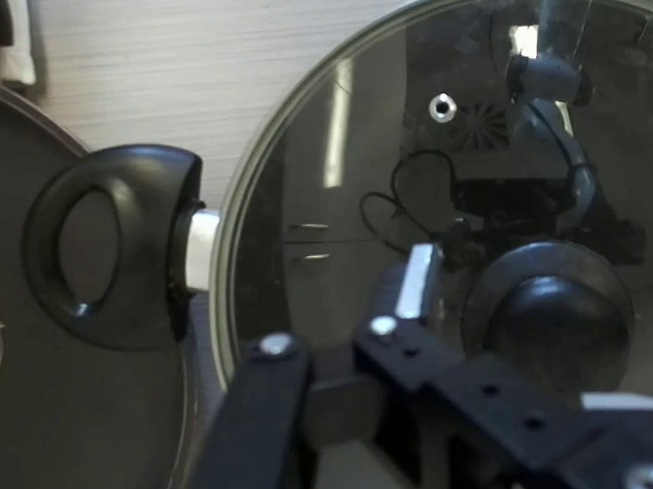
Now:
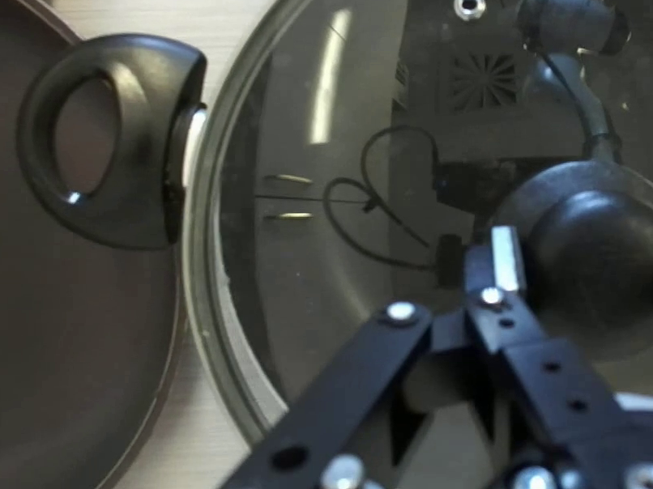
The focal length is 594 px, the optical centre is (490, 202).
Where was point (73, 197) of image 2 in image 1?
[81, 308]
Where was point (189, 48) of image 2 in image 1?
[185, 152]
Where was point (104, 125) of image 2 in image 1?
[105, 232]
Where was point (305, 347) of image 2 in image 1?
hidden
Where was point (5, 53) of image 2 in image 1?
[6, 145]
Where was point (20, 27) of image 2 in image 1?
[19, 124]
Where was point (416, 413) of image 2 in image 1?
on the gripper
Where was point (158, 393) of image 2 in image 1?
[180, 468]
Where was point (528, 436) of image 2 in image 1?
on the gripper
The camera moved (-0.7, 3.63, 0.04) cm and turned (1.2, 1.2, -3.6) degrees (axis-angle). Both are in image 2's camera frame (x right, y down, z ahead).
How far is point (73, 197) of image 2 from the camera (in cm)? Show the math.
In image 1: (81, 308)
Lens distortion: small
Without the rotation = (81, 308) rotated by (-1.2, -1.2, 3.6) degrees = (54, 296)
Disparity in y = 296 - 197 = 99 px
Pixels from centre = 296 - 202 = 94 px
Depth = (focal length · move down - pixels from centre · move ahead) / disparity = (594 · 3.63 - 94 · 0.04) / 99 = (2156.22 - 3.76) / 99 = 2152.46 / 99 = 21.7 cm
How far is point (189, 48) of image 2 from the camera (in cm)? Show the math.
In image 1: (185, 152)
Lens distortion: small
Without the rotation = (185, 152) rotated by (-1.2, -1.2, 3.6) degrees = (173, 144)
Disparity in y = 144 - 48 = 96 px
Pixels from centre = 144 - 202 = -58 px
Depth = (focal length · move down - pixels from centre · move ahead) / disparity = (594 · 3.63 - (-58) · 0.04) / 96 = (2156.22 - (-2.32)) / 96 = 2158.54 / 96 = 22.5 cm
